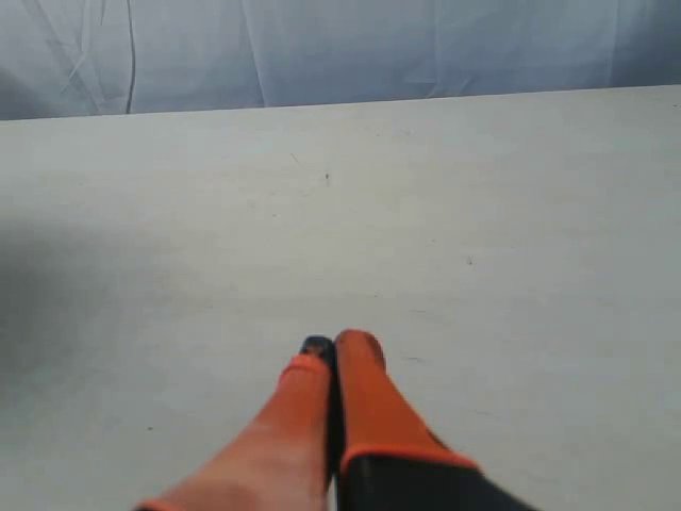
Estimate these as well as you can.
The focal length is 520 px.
Query: Give me the depth of the spot at pixel (272, 141). (Unit: inches) No need to be exact. Just the number.
Result: 24
Query: How far does the spot at pixel (164, 478) lie from the point of view of this shot (inches)? No need to be exact. Just the number.
Result: 11
Query: Along the viewing direction, how far away is the spot at pixel (466, 361) (inches)? No need to be exact. Just the number.
Result: 13
Query: From where this photo was taken, how far away is the spot at pixel (231, 408) (inches)? No need to be exact. Just the number.
Result: 12
Query: what's the real distance the spot at pixel (644, 252) to the spot at pixel (272, 141)
(Unit: inches) No need to be exact. Just the number.
Result: 15
Query: Which is closer to where the photo was taken from, the spot at pixel (286, 395) or the spot at pixel (516, 381)?
Result: spot at pixel (286, 395)
Query: What's the camera's distance to the spot at pixel (644, 252) (inches)? No need to be exact. Just the number.
Result: 15
